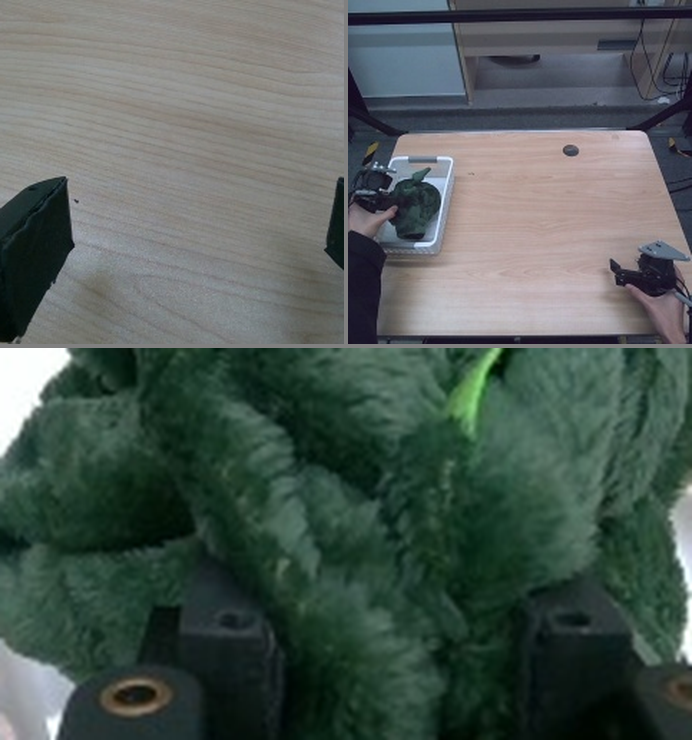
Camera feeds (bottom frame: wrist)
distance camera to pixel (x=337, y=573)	8.0 centimeters
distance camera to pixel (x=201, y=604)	7.9 centimeters
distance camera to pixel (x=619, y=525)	11.7 centimeters
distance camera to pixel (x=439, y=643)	8.2 centimeters
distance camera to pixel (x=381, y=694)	7.8 centimeters
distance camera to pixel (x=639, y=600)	12.1 centimeters
